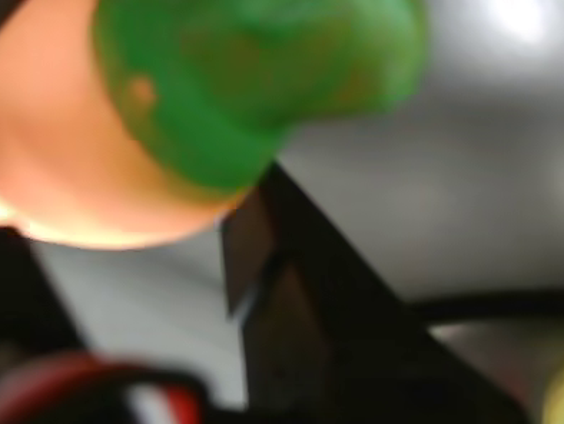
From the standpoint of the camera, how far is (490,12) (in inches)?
3.99

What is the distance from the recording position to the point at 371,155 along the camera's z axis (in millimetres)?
141

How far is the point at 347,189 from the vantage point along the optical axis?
0.154 metres

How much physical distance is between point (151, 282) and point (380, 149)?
110 mm

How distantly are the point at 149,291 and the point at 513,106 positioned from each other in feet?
0.492

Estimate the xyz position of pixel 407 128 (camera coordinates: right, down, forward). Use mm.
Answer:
(27, -18, 132)

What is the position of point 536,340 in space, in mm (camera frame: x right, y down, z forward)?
(82, 43, 182)

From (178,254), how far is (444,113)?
102mm

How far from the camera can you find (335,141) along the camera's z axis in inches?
5.45

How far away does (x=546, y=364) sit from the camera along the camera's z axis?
0.178 metres

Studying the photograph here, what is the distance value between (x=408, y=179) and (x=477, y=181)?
17mm

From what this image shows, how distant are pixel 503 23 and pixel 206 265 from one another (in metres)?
0.126

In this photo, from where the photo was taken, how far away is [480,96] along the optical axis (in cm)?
12.0

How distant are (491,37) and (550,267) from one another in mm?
97

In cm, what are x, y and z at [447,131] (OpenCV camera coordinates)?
(3.6, -1.7, 13.1)

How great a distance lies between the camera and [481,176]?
0.143 meters

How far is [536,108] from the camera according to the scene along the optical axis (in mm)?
120

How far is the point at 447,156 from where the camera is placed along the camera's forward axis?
0.454 ft
